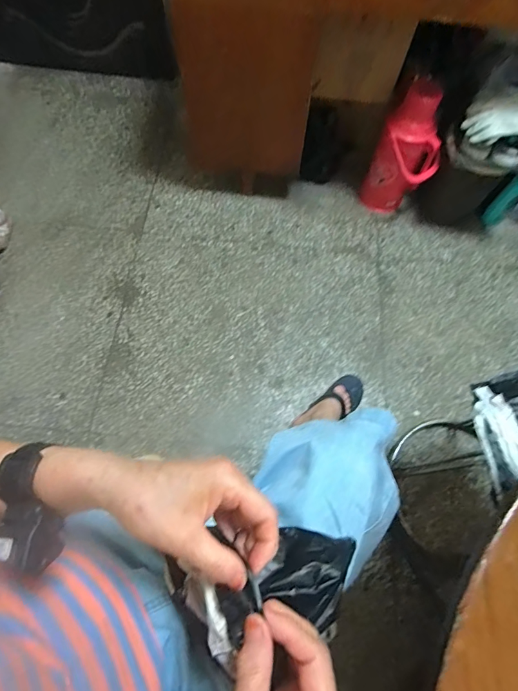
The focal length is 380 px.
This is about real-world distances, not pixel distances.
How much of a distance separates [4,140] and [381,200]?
4.662 ft

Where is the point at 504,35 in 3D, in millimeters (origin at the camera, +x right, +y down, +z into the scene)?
(720, -909, 1108)

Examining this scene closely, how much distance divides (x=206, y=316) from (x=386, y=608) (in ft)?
3.021

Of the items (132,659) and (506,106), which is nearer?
(132,659)

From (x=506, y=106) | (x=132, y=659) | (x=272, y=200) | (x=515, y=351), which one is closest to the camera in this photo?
(x=132, y=659)

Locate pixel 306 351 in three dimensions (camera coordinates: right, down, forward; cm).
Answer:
(14.7, 1.9, 117.3)

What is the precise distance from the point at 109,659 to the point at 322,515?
245 mm

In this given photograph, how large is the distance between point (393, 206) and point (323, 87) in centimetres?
46.2

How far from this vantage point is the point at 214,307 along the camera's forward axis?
1.224m

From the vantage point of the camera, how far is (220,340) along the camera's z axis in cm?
117.9

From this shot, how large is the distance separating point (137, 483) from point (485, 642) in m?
0.274

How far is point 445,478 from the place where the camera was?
103.3 cm

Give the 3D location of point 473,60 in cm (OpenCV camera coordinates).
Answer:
(65.6, -87.0, 115.4)

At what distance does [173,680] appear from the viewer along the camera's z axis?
373 mm

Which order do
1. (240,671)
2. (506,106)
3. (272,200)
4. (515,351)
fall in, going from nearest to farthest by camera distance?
(240,671)
(506,106)
(515,351)
(272,200)

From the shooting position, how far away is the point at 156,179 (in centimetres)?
138.9

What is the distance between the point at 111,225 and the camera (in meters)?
1.318

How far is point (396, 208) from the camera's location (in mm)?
1371

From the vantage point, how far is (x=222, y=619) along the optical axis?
27.5 cm

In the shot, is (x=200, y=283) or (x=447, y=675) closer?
(x=447, y=675)

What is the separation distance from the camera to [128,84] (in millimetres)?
1501

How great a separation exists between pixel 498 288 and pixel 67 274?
4.699 feet

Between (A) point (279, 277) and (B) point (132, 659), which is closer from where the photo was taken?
(B) point (132, 659)
